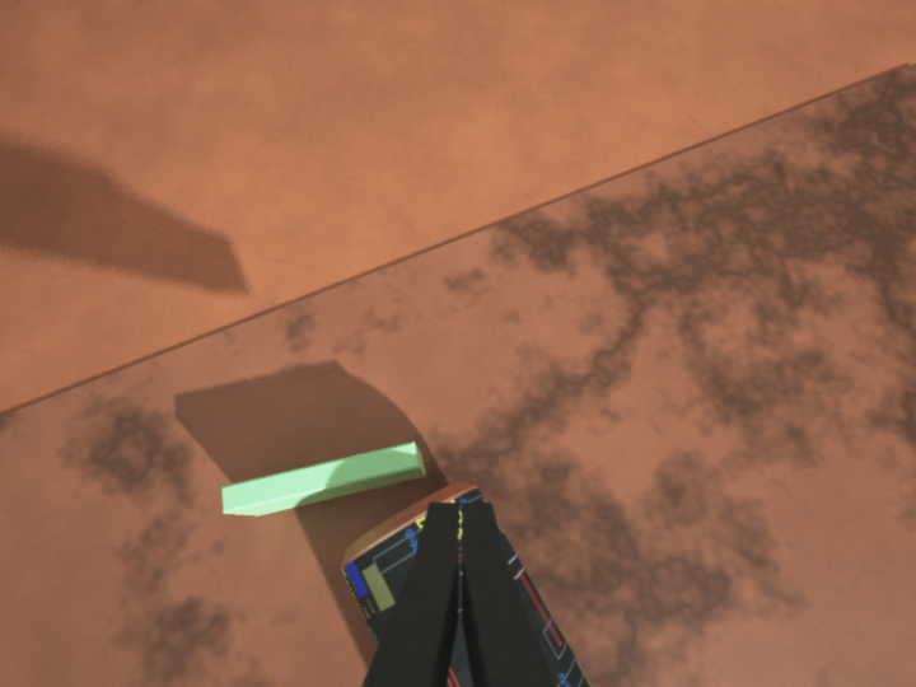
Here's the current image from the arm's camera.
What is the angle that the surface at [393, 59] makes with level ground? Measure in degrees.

0°

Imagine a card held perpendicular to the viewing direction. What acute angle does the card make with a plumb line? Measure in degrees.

71°

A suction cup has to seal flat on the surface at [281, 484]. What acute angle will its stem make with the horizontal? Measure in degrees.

90°

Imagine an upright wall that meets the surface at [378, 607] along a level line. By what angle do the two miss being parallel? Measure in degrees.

47°

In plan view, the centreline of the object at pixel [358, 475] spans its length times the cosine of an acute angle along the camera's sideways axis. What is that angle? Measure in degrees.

13°

